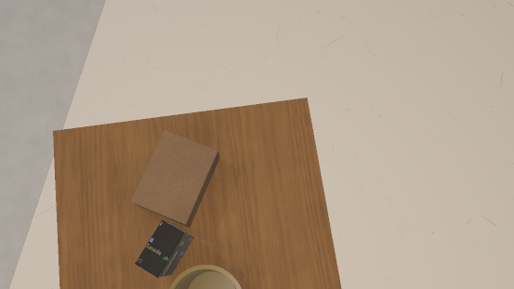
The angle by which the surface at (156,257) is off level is 0°.
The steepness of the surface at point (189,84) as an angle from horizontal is 0°.
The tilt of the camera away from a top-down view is 15°.
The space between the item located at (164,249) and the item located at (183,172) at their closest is 0.5 cm.
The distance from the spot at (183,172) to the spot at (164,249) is 10.1 cm.
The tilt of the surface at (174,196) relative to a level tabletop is 0°.
